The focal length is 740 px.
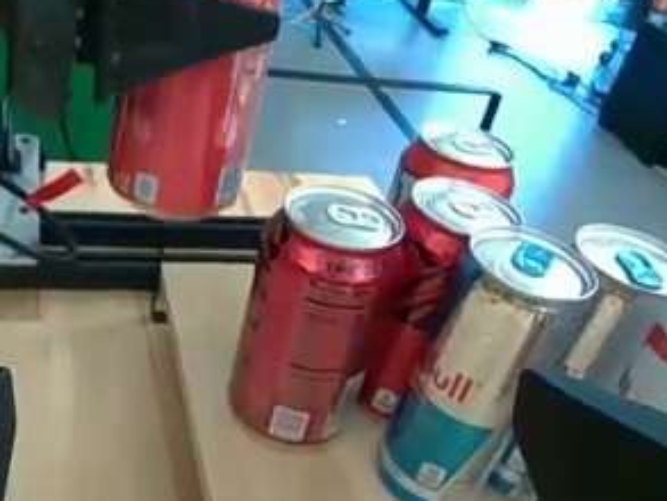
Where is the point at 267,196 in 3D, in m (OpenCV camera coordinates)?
(-0.063, -0.049, 0.678)

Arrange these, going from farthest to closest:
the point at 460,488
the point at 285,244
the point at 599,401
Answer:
the point at 460,488 > the point at 285,244 > the point at 599,401

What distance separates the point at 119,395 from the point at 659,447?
0.390 meters

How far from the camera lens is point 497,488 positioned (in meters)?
0.377

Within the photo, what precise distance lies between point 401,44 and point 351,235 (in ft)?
13.066

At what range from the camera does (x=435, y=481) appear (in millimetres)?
344

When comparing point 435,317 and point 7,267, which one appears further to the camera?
point 7,267

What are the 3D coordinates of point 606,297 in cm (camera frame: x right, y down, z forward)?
(10.9, 1.9, 32.1)

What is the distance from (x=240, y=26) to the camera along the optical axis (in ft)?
0.932

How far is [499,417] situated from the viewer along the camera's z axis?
12.87 inches

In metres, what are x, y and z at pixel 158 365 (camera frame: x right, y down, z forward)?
(-0.113, 0.074, 0.461)

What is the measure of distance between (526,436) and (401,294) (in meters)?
0.246

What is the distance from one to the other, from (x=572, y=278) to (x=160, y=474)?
0.232m

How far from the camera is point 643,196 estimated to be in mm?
3066

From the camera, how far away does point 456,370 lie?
31.6 cm

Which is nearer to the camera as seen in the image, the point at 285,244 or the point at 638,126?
the point at 285,244

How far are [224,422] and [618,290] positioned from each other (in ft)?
0.631

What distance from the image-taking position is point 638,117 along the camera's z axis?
3417mm

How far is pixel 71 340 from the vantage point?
458 millimetres

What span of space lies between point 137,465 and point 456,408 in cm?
18.0

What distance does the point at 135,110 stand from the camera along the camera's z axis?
0.305 meters

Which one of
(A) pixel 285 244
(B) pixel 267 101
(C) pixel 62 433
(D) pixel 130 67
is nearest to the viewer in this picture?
(D) pixel 130 67
